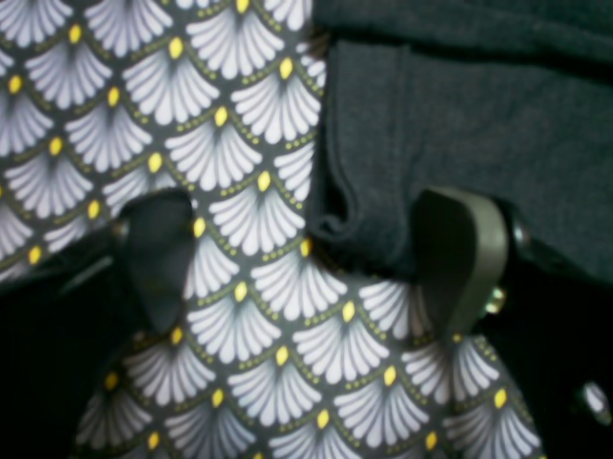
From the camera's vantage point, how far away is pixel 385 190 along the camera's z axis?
0.11 meters

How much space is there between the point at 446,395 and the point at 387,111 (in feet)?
0.33

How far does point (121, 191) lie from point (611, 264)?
17.0cm

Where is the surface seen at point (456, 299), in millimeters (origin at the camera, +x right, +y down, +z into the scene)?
(33, 15, 76)

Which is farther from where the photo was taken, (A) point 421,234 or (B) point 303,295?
(B) point 303,295

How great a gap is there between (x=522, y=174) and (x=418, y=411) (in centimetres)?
8.9

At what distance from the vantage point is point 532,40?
11.3 cm

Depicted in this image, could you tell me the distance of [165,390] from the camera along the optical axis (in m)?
0.12

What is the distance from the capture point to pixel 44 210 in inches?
4.94

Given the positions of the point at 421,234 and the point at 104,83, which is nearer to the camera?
the point at 421,234

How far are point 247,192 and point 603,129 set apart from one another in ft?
0.40

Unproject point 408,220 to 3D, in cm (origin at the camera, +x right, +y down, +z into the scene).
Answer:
(3.2, -0.3, 10.8)

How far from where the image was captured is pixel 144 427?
126mm

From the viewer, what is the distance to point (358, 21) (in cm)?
11.6

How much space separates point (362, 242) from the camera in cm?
9.8

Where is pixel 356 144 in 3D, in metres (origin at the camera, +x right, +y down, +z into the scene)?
(0.017, -0.028, 0.116)

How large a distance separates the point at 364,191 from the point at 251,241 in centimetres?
4.3

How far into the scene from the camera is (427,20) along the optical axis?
4.53 inches

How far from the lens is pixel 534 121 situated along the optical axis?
0.12 metres

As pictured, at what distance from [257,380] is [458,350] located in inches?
2.80
